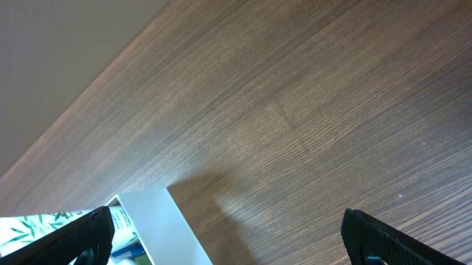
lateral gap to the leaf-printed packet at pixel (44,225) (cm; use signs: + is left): 18.9
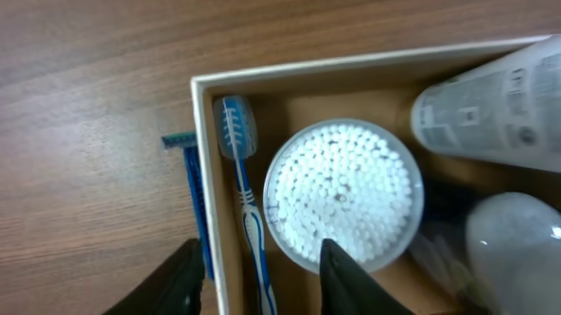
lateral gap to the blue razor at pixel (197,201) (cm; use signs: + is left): 5.0
